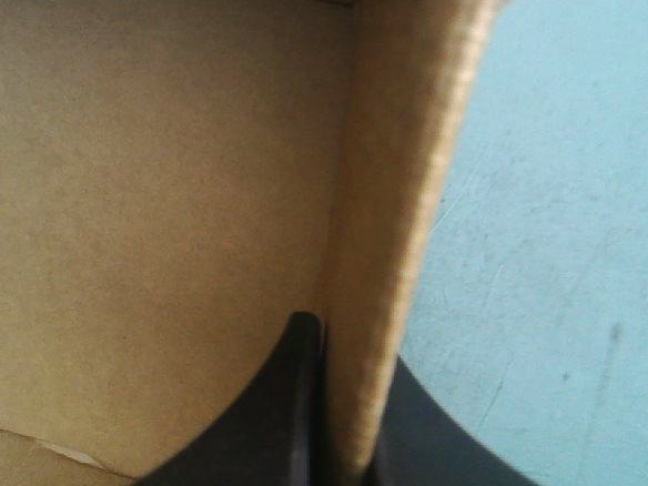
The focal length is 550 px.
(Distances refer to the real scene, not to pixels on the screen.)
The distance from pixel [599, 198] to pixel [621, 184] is 1.5 cm.
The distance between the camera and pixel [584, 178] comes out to 31.2 cm.
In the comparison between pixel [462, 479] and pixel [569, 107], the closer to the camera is pixel [462, 479].
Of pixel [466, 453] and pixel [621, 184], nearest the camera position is pixel [466, 453].
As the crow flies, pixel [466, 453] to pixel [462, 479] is 0.7 cm.
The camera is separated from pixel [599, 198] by 31.1 cm.
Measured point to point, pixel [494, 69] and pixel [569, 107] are 4.9 cm apart.
